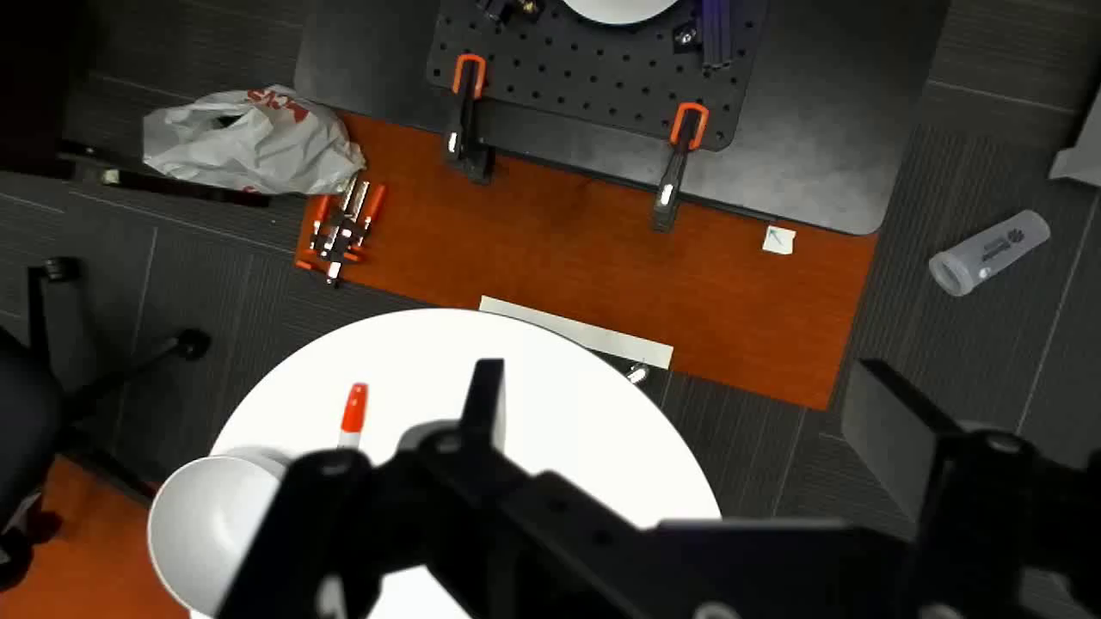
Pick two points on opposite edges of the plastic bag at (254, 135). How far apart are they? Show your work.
Real size ≈ 24.4 cm
Edges: (254, 89), (254, 190)
Size in the image = 190 − 89 = 101 px
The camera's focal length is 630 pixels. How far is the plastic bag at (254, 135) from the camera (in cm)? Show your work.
Distance from the camera = focal length × real size / size in the image = 630 × 24.4 / 101 = 152.2 cm
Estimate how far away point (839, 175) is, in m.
0.61
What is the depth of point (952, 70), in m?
1.44
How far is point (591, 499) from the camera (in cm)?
9.3
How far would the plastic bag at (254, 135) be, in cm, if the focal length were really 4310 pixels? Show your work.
Distance from the camera = focal length × real size / size in the image = 4310 × 24.4 / 101 = 1041.2 cm
